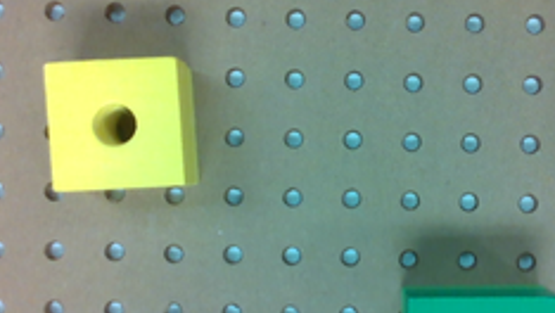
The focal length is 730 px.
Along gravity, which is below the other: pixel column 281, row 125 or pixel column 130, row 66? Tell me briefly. It's pixel column 281, row 125.
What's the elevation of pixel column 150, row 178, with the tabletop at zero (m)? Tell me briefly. It's 0.030m up.
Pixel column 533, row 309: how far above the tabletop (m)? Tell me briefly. Its height is 0.031m.
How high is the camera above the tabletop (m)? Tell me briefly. The camera is at 0.303m.
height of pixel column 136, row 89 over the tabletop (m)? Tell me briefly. It's 0.030m up.
